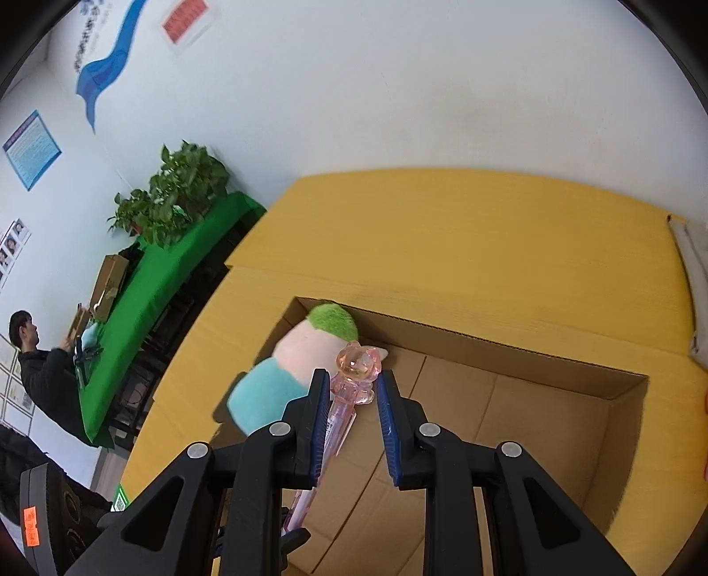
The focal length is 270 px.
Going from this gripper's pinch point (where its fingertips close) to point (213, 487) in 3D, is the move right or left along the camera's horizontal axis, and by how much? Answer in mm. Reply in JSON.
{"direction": "left", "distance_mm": 42}

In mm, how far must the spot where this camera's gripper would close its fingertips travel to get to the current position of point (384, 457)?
195

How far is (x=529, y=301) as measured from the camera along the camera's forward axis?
312 millimetres

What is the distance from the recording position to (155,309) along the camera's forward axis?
2.575 ft

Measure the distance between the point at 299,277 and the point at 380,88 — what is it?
45.5 cm

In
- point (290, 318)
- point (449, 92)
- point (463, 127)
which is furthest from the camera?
point (463, 127)

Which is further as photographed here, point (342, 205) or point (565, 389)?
point (342, 205)

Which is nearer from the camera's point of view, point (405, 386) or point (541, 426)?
point (541, 426)

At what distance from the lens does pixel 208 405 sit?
0.405 m

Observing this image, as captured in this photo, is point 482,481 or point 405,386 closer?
point 482,481

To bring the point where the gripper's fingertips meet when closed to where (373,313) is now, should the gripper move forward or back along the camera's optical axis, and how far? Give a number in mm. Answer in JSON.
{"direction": "forward", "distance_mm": 150}

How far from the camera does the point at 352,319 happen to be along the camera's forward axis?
30.4 centimetres

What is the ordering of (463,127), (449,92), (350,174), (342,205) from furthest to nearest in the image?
(350,174)
(342,205)
(463,127)
(449,92)

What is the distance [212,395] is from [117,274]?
1073 mm

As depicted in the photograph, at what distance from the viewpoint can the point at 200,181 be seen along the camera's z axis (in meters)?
0.809

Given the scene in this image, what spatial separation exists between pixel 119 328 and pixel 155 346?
0.191 m

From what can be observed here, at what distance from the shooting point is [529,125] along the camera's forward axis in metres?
0.366

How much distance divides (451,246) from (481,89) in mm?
341

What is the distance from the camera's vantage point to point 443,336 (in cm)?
25.6

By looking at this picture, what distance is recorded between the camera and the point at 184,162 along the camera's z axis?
0.781 metres

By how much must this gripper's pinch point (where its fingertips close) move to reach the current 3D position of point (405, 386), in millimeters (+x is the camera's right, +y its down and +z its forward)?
(63, 59, 179)

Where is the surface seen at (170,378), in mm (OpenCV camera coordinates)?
(-400, 159, 490)

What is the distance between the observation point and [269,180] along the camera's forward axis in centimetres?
88.6

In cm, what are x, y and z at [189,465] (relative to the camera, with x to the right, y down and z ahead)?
(-4.5, 4.4, 5.6)

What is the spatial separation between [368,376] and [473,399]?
0.210m

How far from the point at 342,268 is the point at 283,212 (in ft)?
1.096

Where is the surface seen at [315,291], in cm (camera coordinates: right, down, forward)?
(-6.1, -2.4, 46.4)
